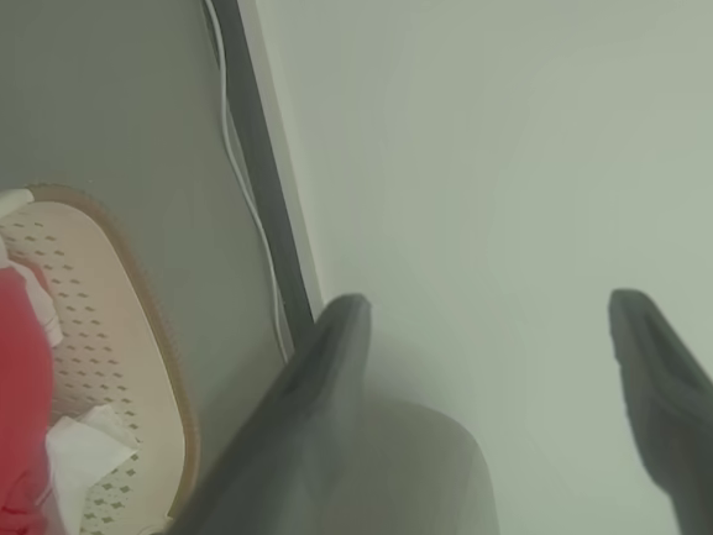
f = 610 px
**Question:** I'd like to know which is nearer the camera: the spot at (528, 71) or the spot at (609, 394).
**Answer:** The spot at (528, 71)

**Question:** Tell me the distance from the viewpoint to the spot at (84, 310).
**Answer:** 0.512 meters

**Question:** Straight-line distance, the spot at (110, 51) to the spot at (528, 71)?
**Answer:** 0.436 meters

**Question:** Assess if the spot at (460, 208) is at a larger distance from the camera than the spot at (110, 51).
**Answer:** Yes

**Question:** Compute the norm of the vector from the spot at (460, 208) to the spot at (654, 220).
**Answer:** 0.253 meters

